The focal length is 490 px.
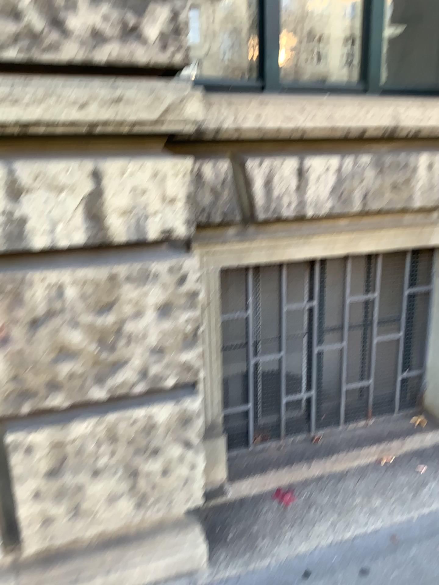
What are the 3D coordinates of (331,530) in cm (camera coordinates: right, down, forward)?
(48, 104, 207)

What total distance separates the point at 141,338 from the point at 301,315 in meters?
1.04

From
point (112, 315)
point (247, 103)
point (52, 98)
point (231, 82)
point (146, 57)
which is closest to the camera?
point (52, 98)

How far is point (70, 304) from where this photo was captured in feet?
4.85

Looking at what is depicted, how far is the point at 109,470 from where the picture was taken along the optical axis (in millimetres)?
1668

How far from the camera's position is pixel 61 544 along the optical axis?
1689 millimetres

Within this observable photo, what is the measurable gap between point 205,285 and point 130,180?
0.63m

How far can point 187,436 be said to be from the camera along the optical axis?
1757 mm

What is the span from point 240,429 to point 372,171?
54.3 inches

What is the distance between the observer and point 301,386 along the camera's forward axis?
2525 millimetres

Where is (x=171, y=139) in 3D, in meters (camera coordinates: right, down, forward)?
(-0.17, -0.51, 1.70)

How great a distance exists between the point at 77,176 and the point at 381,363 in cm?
195

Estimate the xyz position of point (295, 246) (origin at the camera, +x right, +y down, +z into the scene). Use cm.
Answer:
(33, -17, 212)

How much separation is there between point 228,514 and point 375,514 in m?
0.65

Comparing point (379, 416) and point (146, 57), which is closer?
point (146, 57)

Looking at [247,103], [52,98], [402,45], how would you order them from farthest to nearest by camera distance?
[402,45] > [247,103] > [52,98]

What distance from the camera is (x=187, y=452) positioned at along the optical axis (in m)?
1.76

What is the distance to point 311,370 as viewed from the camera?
8.21ft

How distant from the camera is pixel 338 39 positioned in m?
4.44

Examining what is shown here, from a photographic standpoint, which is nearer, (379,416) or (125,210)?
(125,210)

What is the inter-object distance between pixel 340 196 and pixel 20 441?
5.05 feet

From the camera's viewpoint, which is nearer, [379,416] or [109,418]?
[109,418]

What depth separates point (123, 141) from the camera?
59.6 inches
